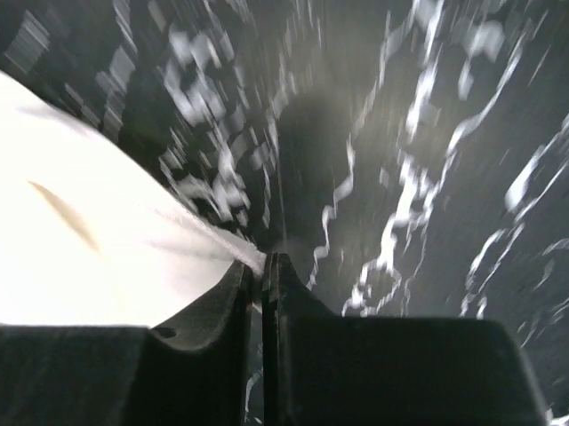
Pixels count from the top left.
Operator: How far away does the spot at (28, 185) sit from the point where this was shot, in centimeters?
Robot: 21.6 cm
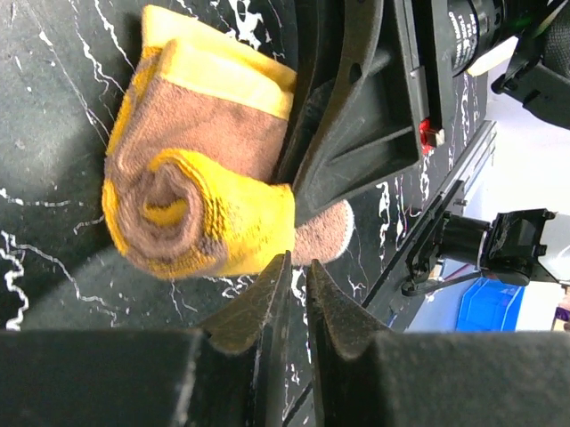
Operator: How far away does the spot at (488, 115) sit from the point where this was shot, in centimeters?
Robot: 67.2 cm
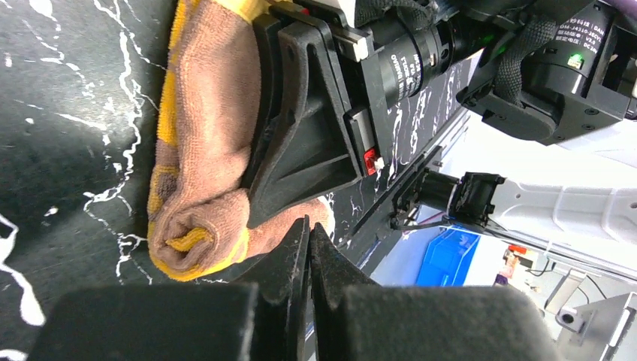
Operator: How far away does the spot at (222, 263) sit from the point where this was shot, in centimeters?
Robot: 18.4 cm
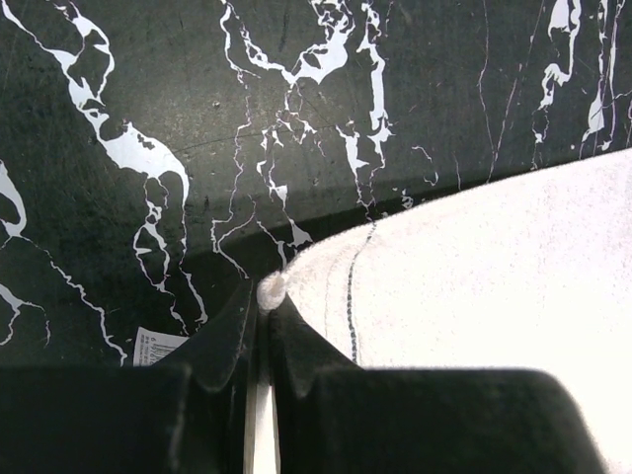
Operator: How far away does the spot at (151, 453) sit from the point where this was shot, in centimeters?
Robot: 3.5 cm
